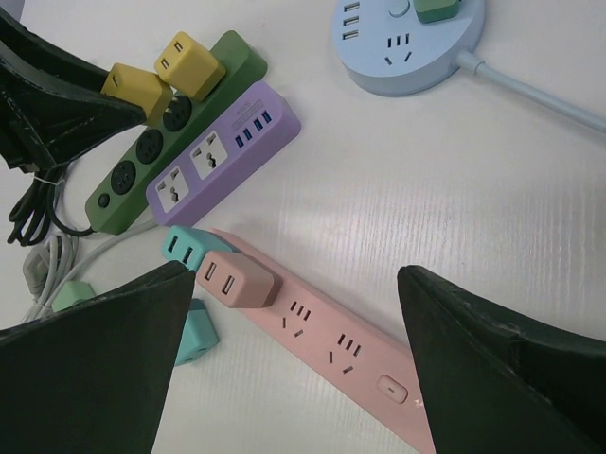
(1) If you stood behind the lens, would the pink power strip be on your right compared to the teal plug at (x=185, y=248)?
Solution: yes
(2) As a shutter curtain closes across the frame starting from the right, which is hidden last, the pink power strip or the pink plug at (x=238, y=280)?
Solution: the pink plug
